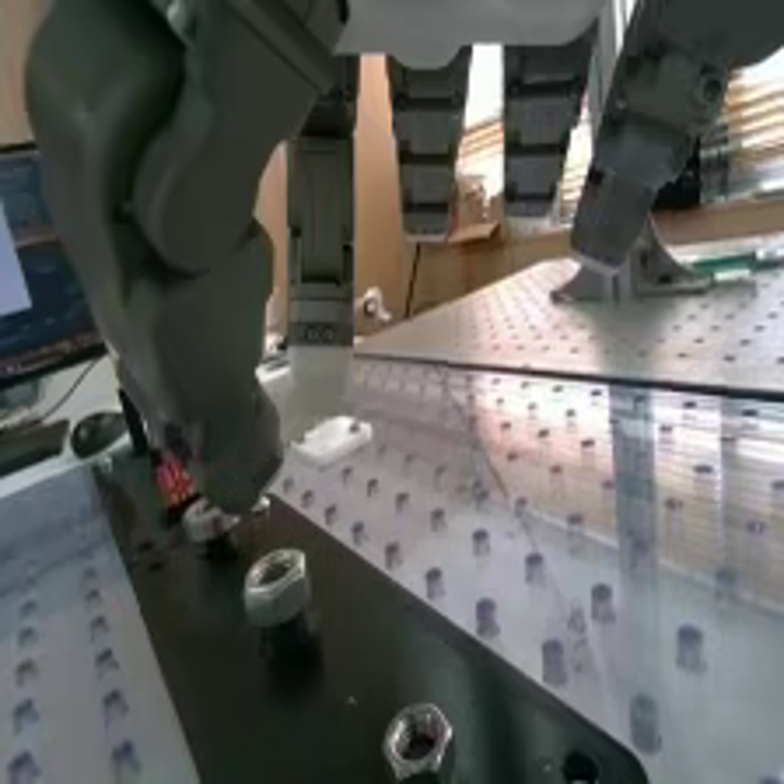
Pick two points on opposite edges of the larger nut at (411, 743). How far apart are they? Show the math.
Physical size ~ 1.3 cm
Edge pixels: (386, 743), (453, 743)
Size in pixels = 453 - 386 = 67 px
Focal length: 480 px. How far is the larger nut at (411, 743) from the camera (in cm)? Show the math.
Distance from the camera = focal length * physical size / size in pixels = 480 * 1.3 / 67 = 9.3 cm
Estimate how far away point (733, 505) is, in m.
0.162
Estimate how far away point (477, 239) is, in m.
3.117
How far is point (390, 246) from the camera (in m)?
3.290
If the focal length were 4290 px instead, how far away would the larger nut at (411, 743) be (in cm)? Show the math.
Distance from the camera = focal length * physical size / size in pixels = 4290 * 1.3 / 67 = 83.2 cm
